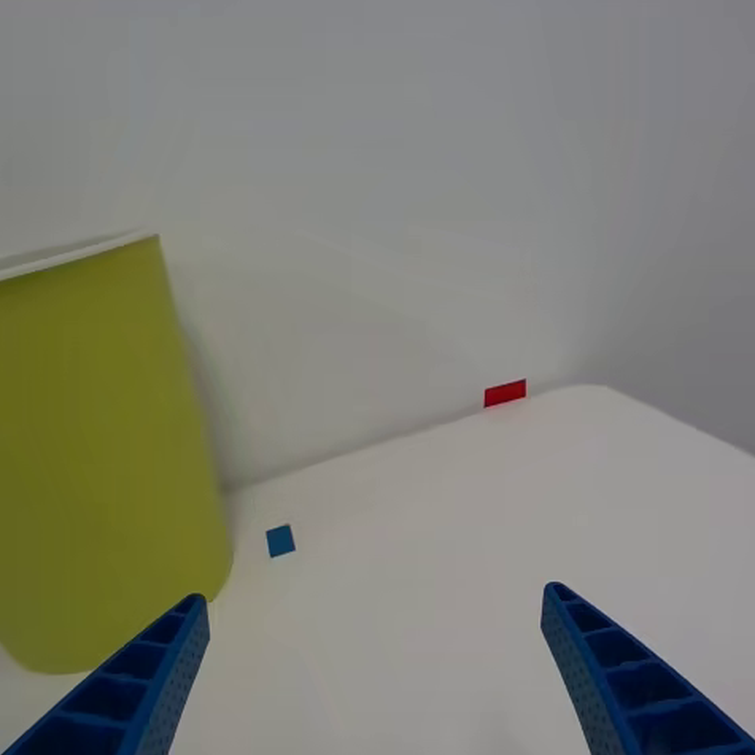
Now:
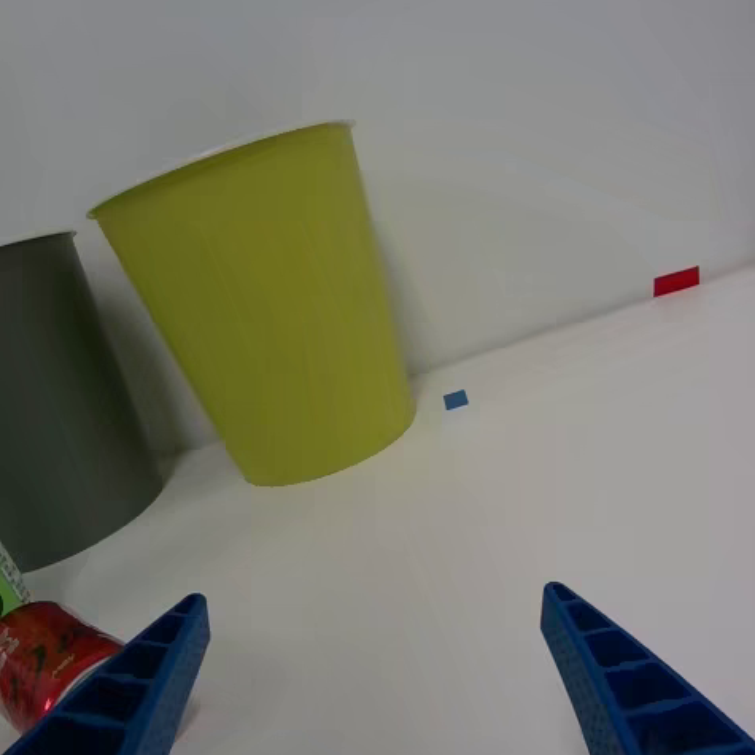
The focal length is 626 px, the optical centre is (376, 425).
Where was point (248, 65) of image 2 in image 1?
[22, 123]
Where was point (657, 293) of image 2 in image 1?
[487, 404]
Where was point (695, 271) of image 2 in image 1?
[522, 383]
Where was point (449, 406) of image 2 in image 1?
[272, 551]
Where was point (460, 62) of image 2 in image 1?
[291, 154]
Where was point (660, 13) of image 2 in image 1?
[498, 134]
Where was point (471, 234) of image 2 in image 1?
[298, 339]
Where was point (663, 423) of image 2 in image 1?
[512, 617]
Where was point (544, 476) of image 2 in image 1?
[389, 696]
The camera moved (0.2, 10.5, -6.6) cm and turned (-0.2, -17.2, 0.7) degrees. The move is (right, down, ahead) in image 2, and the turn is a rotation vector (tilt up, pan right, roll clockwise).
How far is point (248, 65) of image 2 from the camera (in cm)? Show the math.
In image 1: (22, 123)
Lens distortion: small
Without the rotation = (22, 123) rotated by (0.2, 17.2, -0.7) degrees = (236, 156)
Disparity in y = 156 - 65 = 91 px
Pixels from centre = 156 - 425 = -269 px
Depth = (focal length * move down - pixels from centre * move ahead) / disparity = (626 * 10.5 - (-269) * (-6.6)) / 91 = (6573 - 1775.4) / 91 = 4797.6 / 91 = 52.7 cm
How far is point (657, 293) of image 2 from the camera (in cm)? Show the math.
In image 1: (487, 404)
Lens distortion: small
Without the rotation = (487, 404) rotated by (0.2, 17.2, -0.7) degrees = (698, 397)
Disparity in y = 397 - 293 = 104 px
Pixels from centre = 397 - 425 = -28 px
Depth = (focal length * move down - pixels from centre * move ahead) / disparity = (626 * 10.5 - (-28) * (-6.6)) / 104 = (6573 - 184.8) / 104 = 6388.2 / 104 = 61.4 cm
